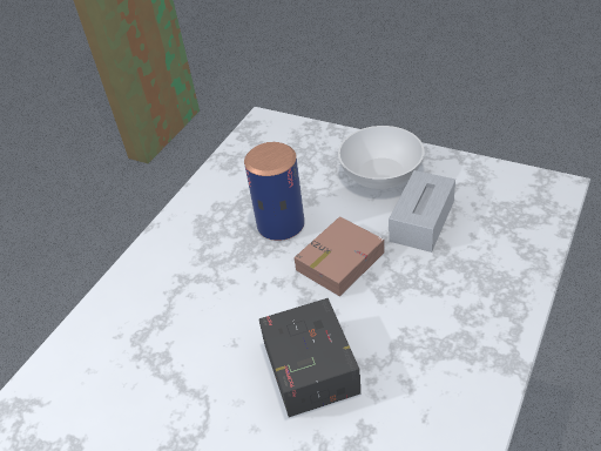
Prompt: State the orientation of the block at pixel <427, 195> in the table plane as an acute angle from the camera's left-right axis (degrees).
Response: 65

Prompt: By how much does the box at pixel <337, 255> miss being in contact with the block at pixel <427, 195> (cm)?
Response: 2

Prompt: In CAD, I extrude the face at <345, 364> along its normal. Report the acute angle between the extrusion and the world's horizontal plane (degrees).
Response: 89

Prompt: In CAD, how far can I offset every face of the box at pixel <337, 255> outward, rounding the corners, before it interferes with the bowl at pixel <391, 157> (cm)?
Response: 7

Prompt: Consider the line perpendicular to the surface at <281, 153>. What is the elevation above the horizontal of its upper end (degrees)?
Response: 90

